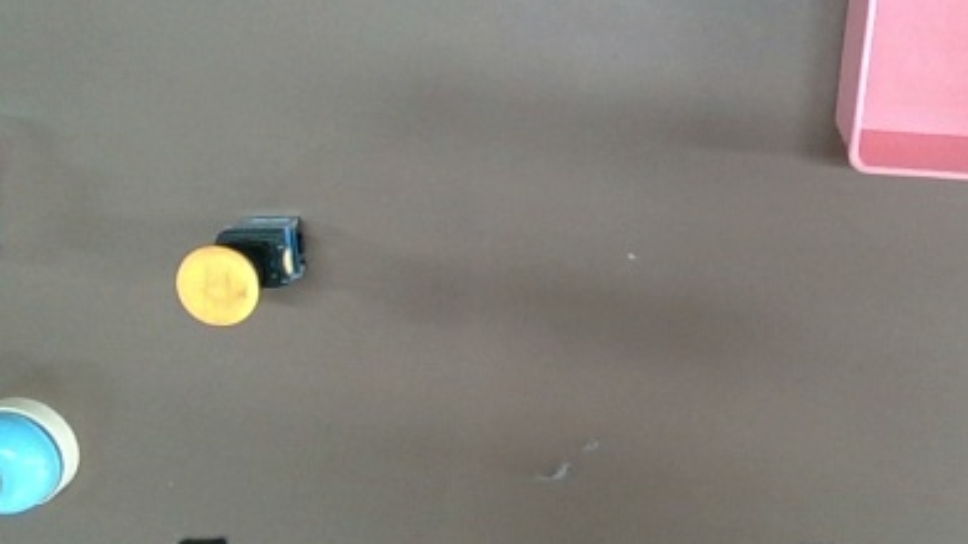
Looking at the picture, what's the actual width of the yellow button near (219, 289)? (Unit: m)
0.04 m
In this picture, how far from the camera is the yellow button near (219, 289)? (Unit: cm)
45 cm
